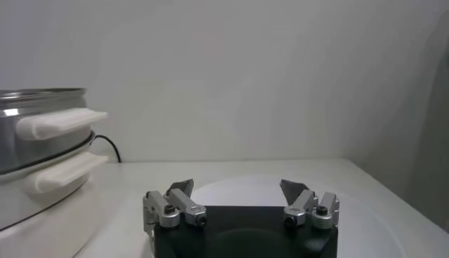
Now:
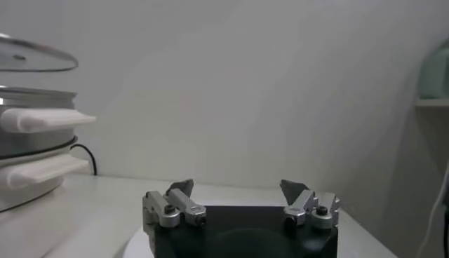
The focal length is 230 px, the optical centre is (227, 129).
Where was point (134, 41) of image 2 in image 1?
[134, 23]
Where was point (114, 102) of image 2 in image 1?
[125, 90]
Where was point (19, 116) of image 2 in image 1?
[33, 124]
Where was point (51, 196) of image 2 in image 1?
[80, 192]
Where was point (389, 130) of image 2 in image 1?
[417, 85]
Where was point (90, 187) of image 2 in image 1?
[117, 175]
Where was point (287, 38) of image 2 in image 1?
out of view
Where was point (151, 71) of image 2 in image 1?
[156, 52]
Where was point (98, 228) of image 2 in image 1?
[129, 214]
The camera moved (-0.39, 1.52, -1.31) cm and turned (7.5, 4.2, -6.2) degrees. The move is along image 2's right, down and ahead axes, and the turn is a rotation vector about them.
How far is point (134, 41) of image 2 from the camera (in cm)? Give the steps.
In image 1: (134, 23)
Lens distortion: small
With the camera's turn undone = (134, 23) rotated by (-7.5, -4.2, 6.2) degrees = (130, 45)
Parallax in x = 130 - 134 = -4 px, too small to triangulate
Estimated depth ≈ 59.3 cm
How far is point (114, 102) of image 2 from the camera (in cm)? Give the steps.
In image 1: (125, 90)
Lens distortion: small
With the camera's turn undone = (125, 90) rotated by (-7.5, -4.2, 6.2) degrees = (109, 108)
Parallax in y = 108 - 102 = 6 px, too small to triangulate
Estimated depth ≈ 60.8 cm
